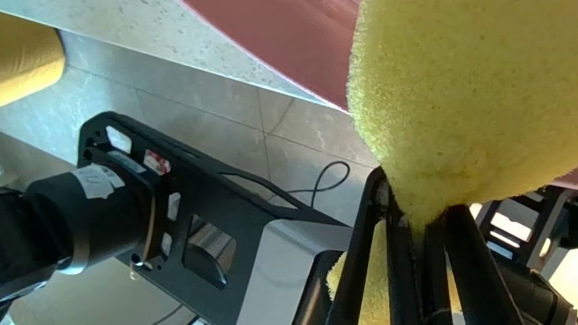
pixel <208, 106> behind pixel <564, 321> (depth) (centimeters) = 136.7
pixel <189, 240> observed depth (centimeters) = 49.3
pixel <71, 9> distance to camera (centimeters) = 42.2
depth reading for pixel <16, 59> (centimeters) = 203.5
